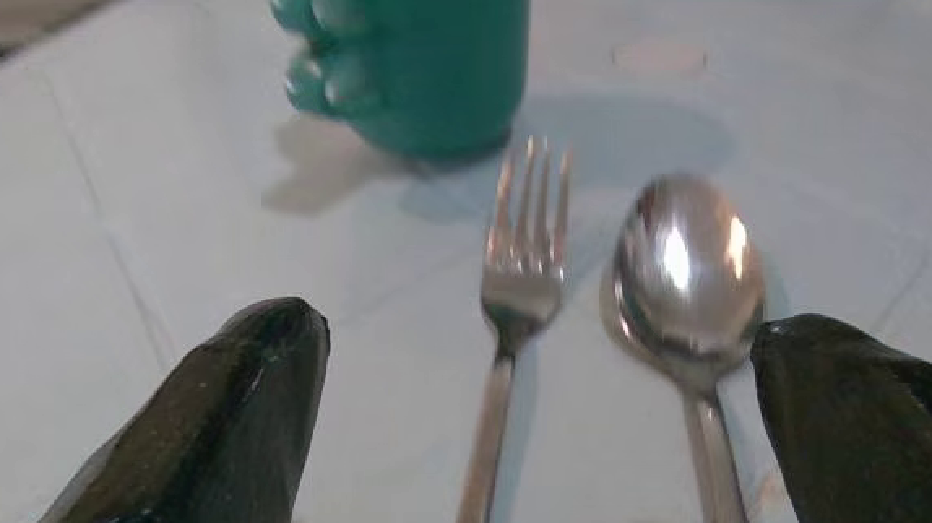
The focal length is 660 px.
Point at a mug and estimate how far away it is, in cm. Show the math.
Pixel: (422, 30)
Edge pixels: (301, 38), (526, 38)
Size in pixels = 526 − 301 = 225 px
Real size ≈ 7.8 cm
Distance = focal length × real size ÷ size in pixels = 660 × 7.8 ÷ 225 = 22.9 cm
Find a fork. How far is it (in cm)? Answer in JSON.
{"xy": [509, 278], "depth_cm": 19.6}
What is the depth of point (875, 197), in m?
0.225
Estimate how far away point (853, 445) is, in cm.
7.5
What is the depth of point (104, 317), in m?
0.188
